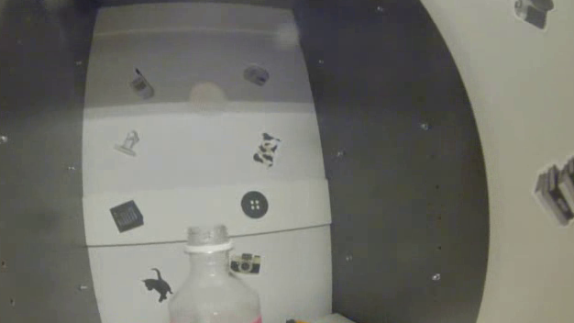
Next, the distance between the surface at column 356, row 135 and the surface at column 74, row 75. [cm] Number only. 39.5
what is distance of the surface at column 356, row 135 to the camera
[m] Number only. 0.390
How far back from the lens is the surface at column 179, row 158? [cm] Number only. 39.3
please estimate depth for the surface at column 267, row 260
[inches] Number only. 15.8
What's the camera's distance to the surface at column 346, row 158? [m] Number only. 0.416
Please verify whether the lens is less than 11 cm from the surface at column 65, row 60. no
